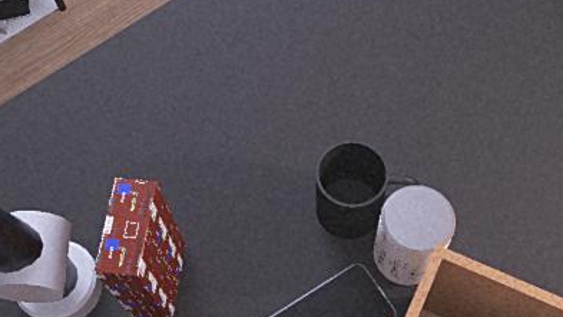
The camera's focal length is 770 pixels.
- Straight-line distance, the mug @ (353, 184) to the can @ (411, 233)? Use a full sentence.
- The actual distance between the mug @ (353, 184) and the can @ (411, 233) is close to 15.3 cm.
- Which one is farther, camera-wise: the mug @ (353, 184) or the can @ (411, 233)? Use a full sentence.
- Of the mug @ (353, 184) and the can @ (411, 233), the one with the larger depth is the mug.
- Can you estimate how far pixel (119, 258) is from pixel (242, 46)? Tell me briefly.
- Pixel (242, 46) and pixel (119, 258) sit about 38.7 cm from each other.
